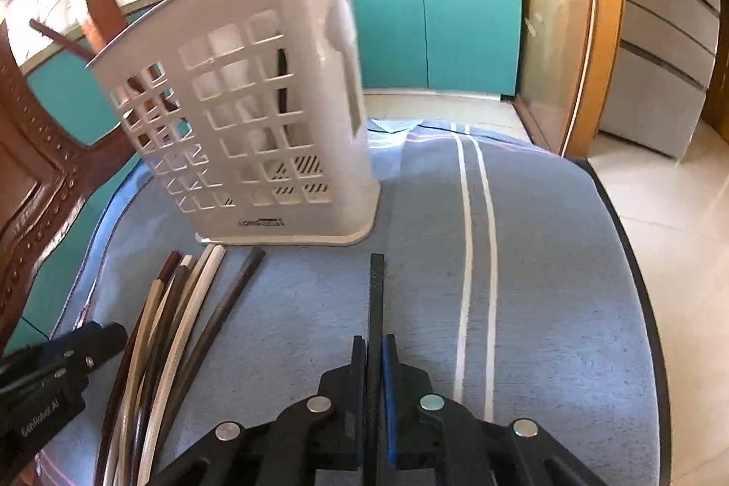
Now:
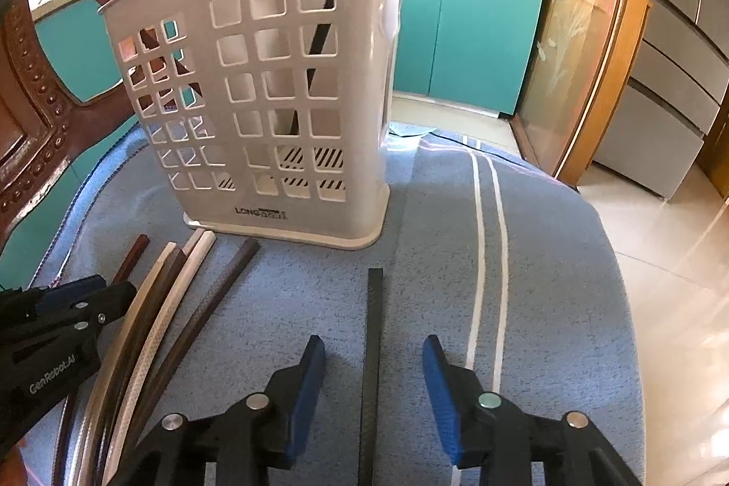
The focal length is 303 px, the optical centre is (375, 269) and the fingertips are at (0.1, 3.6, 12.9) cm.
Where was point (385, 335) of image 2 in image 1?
[384, 318]
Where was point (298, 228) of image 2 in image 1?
[295, 232]
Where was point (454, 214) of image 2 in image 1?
[441, 199]
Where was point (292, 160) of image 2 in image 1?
[279, 172]
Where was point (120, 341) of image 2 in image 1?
[146, 350]
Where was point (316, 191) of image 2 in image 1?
[303, 196]
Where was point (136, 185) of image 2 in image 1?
[149, 213]
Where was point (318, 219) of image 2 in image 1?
[311, 221]
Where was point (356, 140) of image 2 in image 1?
[327, 145]
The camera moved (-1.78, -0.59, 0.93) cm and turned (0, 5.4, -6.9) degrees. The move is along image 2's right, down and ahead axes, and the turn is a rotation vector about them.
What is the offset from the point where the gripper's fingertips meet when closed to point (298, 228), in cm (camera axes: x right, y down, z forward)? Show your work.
In image 1: (295, 232)
Lens distortion: small
Without the rotation = (295, 232) rotated by (0, -5.4, 6.9) degrees = (269, 220)
Parallax in x = 269 - 298 = -29 px
Pixels from centre = 269 - 375 = -106 px
Depth = (focal length * move right - pixels from centre * move ahead) / parallax = (303 * (-1.78) - (-106) * 0.93) / (-29) = (-539.34 - (-98.58)) / (-29) = -440.76 / (-29) = 15.2 cm
Right of the camera = (x - centre x) * depth / focal length = (298 - 375) * 15.2 / 303 = -3.9 cm
Down from the camera = (y - centre y) * depth / focal length = (228 - 269) * 15.2 / 303 = -2.1 cm
Offset = (right, down, depth) - fingertips = (-3.9, -2.1, 15.2) - (0.1, 3.6, 12.9) = (-4.0, -5.7, 2.3) cm
If I closed now, would that point be between the fingertips? no
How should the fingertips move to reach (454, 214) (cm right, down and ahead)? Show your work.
In image 1: (441, 199)
Lens distortion: small
Without the rotation = (441, 199) rotated by (0, -5.4, 6.9) degrees = (419, 207)
Parallax in x = 419 - 454 = -35 px
Pixels from centre = 419 - 375 = 44 px
Depth = (focal length * move right - pixels from centre * move ahead) / parallax = (303 * (-1.78) - 44 * 0.93) / (-35) = (-539.34 - 40.92) / (-35) = -580.26 / (-35) = 16.6 cm
Right of the camera: about 4.5 cm
Down from the camera: about -3.1 cm
Offset = (right, down, depth) - fingertips = (4.5, -3.1, 16.6) - (0.1, 3.6, 12.9) = (4.4, -6.7, 3.7) cm
If I closed now, would that point be between the fingertips? no
